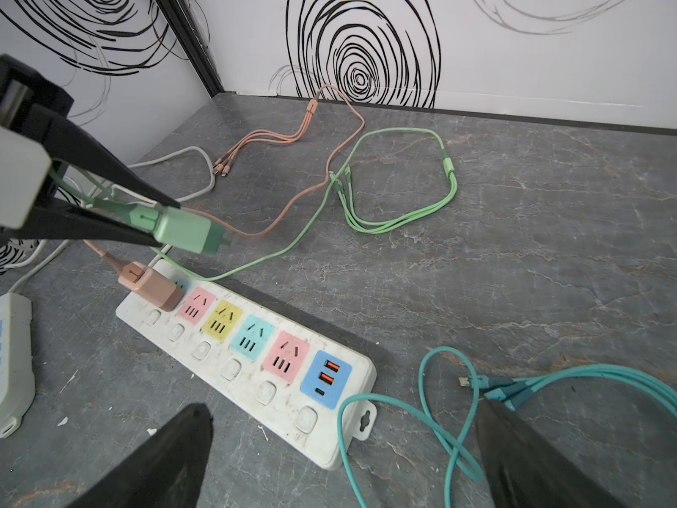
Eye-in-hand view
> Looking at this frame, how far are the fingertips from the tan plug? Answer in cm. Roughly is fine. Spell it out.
Twenty-seven centimetres
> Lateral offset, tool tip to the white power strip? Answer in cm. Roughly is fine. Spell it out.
Eight centimetres to the left
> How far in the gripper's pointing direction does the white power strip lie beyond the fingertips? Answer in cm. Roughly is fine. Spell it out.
Eleven centimetres
